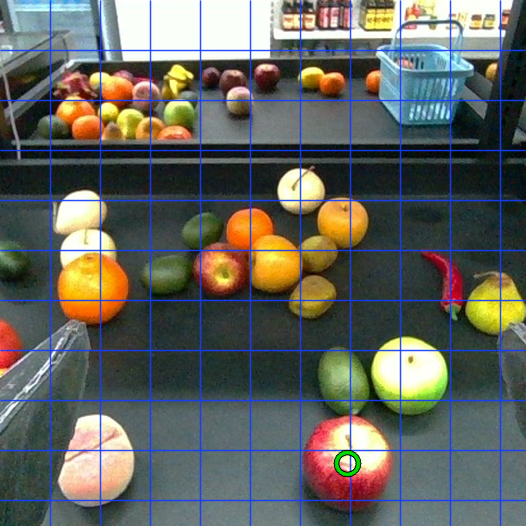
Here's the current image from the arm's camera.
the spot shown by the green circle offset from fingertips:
right: 8.1 cm, down: 34.2 cm and forward: 21.1 cm
